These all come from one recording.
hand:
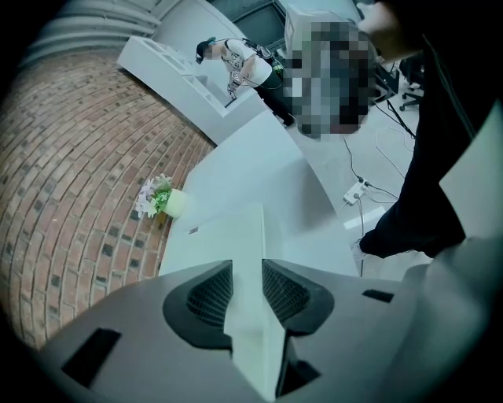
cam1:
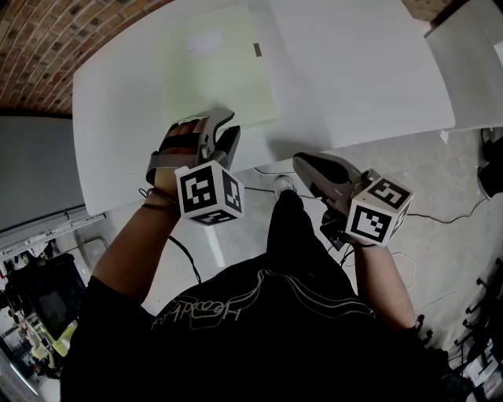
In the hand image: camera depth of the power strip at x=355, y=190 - 694 mm
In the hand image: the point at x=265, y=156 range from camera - 300 mm
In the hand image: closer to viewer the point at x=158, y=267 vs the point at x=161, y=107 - the point at x=158, y=267
